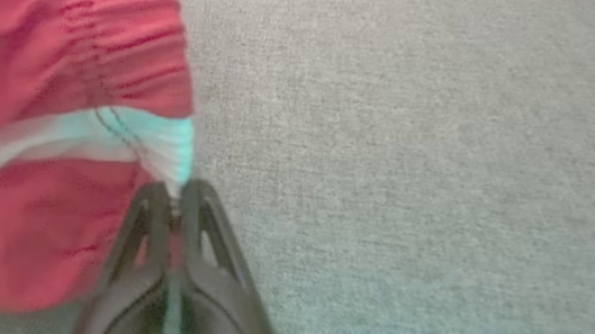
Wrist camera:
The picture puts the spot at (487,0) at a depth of 26.5 cm.
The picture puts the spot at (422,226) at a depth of 15.7 cm.
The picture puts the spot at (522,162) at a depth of 18.0 cm.
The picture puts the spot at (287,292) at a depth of 13.6 cm.
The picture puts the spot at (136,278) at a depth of 7.7 cm.
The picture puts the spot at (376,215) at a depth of 15.7 cm.
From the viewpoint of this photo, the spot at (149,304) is 7.5 cm away.
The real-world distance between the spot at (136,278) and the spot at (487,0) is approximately 23.2 cm.
